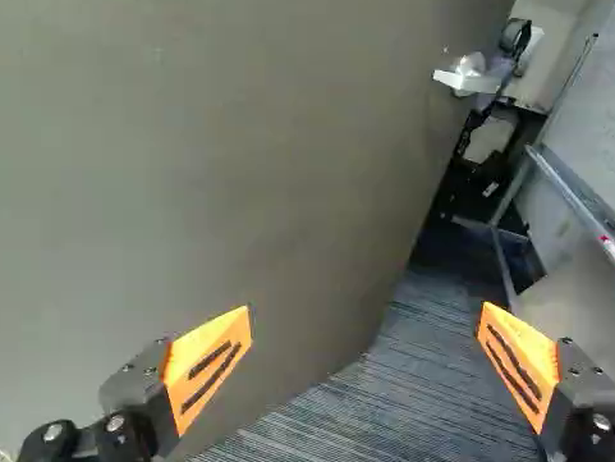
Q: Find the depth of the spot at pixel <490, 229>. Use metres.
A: 1.903 metres
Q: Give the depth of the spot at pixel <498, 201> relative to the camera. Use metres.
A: 2.460 metres
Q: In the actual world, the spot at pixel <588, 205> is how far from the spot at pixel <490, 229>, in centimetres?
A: 96.2 centimetres
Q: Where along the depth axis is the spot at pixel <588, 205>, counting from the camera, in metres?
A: 0.968 metres
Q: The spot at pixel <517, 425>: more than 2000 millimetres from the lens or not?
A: No
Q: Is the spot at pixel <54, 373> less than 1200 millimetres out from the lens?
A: Yes
